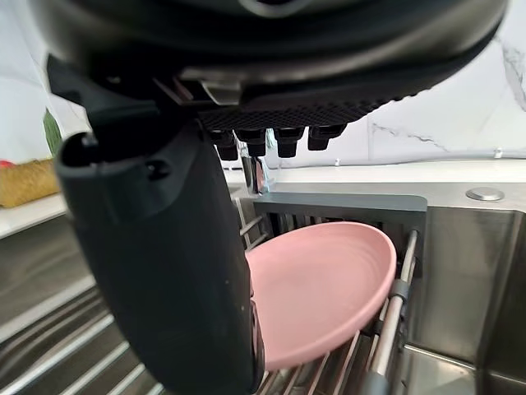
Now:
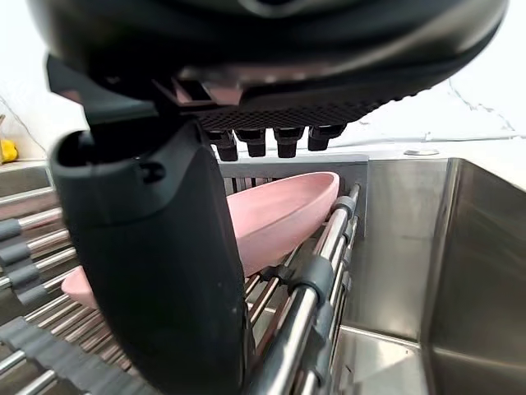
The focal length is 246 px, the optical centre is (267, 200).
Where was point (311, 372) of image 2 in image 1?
out of view
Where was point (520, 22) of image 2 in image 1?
out of view
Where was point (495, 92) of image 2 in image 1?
out of view
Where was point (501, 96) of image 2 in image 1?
out of view
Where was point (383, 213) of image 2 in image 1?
[442, 253]
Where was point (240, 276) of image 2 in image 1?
on the gripper
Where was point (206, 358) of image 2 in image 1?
on the gripper
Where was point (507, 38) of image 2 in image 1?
out of view
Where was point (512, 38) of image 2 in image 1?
out of view
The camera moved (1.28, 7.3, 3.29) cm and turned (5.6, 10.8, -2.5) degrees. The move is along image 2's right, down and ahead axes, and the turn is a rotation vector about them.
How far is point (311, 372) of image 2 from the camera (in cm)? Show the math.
Match in image 1: out of view, so can't triangulate
Depth ~ 7.1 cm
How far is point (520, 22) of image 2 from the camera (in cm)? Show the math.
Match in image 1: out of view, so can't triangulate
Depth ~ 26.5 cm
